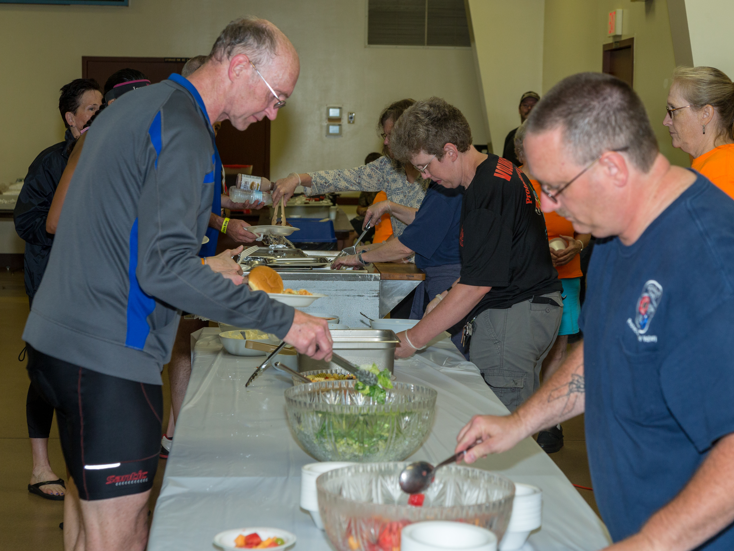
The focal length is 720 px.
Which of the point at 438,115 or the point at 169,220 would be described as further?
the point at 438,115

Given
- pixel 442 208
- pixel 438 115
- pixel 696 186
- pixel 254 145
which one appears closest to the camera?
pixel 696 186

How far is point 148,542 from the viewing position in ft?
3.48

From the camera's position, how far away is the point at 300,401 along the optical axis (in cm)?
131

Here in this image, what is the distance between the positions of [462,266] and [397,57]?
7343 millimetres

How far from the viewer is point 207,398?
1754 mm

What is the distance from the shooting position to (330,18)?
8.81m

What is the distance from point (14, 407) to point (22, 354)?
1221mm

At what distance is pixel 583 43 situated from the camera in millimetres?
6972

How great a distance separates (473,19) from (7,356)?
6.08 m

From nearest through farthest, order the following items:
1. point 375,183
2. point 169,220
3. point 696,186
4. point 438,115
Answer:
point 696,186
point 169,220
point 438,115
point 375,183

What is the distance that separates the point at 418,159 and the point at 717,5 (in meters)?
2.58

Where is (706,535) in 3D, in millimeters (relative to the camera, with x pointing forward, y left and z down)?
(792, -370, 283)

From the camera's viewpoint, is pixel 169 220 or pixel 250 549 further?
pixel 169 220

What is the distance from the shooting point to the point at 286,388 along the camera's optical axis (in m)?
1.75

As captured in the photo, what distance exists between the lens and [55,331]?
4.19 ft

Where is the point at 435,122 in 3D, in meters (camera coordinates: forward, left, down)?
(2.19, -0.21, -0.46)

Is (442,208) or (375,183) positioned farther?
(375,183)

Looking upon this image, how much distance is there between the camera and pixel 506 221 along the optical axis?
210 cm

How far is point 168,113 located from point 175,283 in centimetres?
30

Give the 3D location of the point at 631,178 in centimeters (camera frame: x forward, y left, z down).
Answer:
(88, -32, -12)

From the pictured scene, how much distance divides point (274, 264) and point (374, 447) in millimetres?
1864

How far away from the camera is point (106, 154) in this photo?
1.25 m
